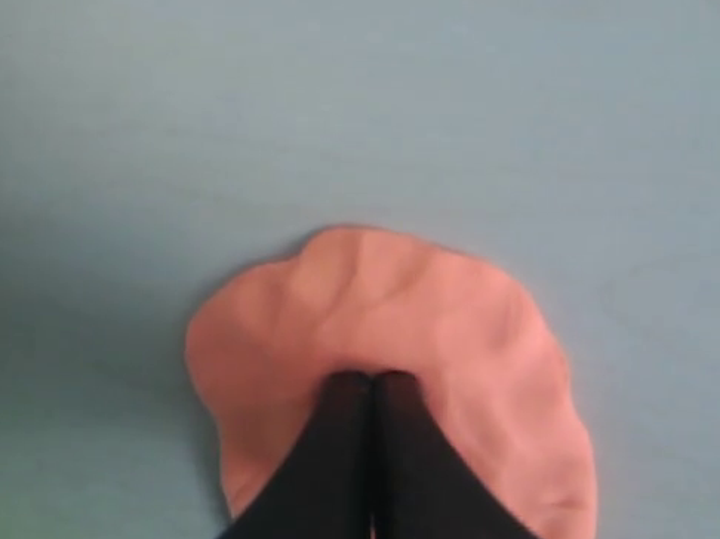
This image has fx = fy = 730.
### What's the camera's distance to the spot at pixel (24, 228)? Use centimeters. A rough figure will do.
12

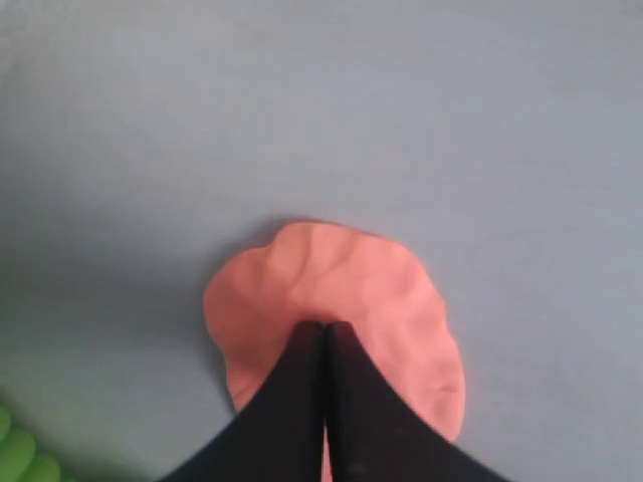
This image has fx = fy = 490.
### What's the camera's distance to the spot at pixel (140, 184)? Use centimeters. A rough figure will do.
14

